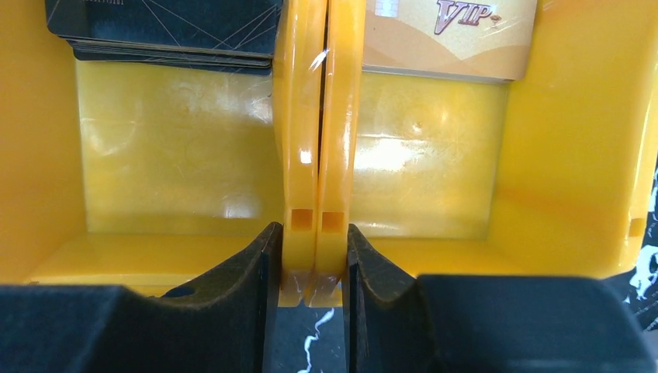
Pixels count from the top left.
Prompt: Which one is less deep in the scene, the point at (376, 87) or the point at (169, 15)?
Response: The point at (169, 15).

Prompt: Measure how far the point at (169, 15) and the point at (556, 70) are from each other.
Response: 19.6 centimeters.

Prompt: How far is the point at (83, 31) from where the picture was taken?
Response: 15.2 centimeters.

Prompt: The point at (372, 271) from the point at (217, 191), distance?
Response: 12.0 centimeters.

Prompt: Depth to the point at (372, 271), please.
Response: 8.7 centimeters.

Prompt: The point at (376, 87) to the point at (83, 31), how far?
Response: 14.3 centimeters.

Prompt: What's the range from the camera to the point at (292, 330)?
Response: 20.2 centimeters.

